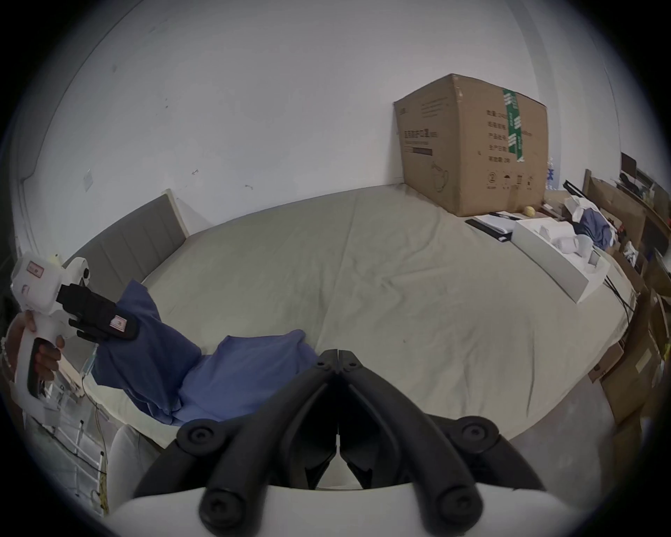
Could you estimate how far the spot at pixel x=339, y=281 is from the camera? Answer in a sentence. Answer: The distance from the camera to the spot at pixel x=339, y=281 comes out to 424 mm.
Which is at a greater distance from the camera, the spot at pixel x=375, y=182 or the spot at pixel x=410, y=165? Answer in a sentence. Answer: Between the spot at pixel x=375, y=182 and the spot at pixel x=410, y=165, the one lying at greater depth is the spot at pixel x=375, y=182.
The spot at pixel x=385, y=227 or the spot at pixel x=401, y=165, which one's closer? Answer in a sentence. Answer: When the spot at pixel x=401, y=165 and the spot at pixel x=385, y=227 are compared by distance to the camera, the closer is the spot at pixel x=385, y=227.
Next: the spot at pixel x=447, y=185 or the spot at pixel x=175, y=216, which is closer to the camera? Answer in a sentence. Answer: Between the spot at pixel x=447, y=185 and the spot at pixel x=175, y=216, the one closer to the camera is the spot at pixel x=447, y=185.
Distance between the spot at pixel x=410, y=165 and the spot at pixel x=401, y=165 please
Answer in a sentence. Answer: From the spot at pixel x=410, y=165 to the spot at pixel x=401, y=165 it is 132 mm.
